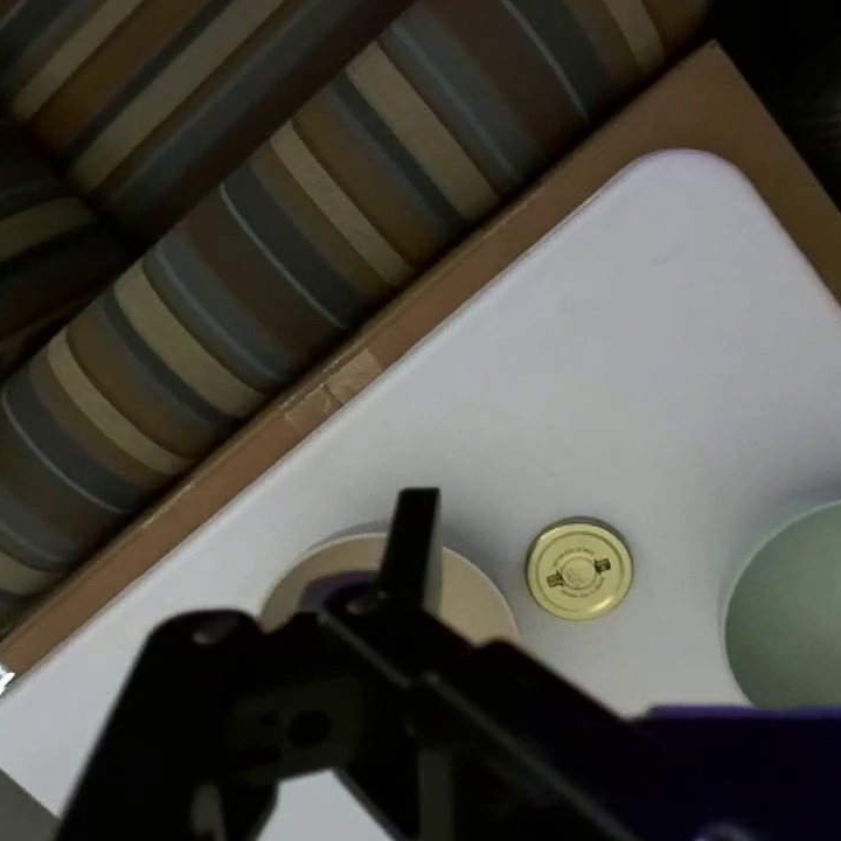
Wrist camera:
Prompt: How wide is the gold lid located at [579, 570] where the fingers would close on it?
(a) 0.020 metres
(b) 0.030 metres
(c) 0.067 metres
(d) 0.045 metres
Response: c

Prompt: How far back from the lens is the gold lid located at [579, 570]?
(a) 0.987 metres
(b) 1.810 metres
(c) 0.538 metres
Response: c

